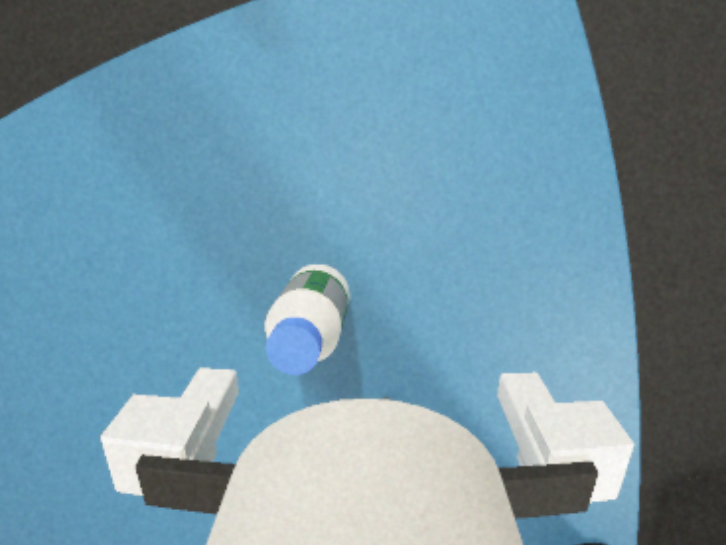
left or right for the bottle left
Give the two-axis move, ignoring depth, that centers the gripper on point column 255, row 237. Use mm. left by 82; up by 2
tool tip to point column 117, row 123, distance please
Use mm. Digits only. 298
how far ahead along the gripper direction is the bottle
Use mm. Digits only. 120
